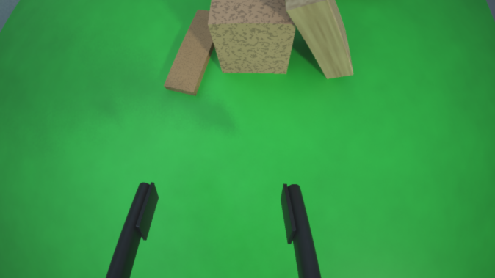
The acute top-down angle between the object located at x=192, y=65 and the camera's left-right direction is 74°.
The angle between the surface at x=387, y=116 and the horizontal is 0°.
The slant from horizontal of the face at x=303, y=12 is 90°.
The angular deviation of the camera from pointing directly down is 12°.
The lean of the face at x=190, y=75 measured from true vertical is 90°.
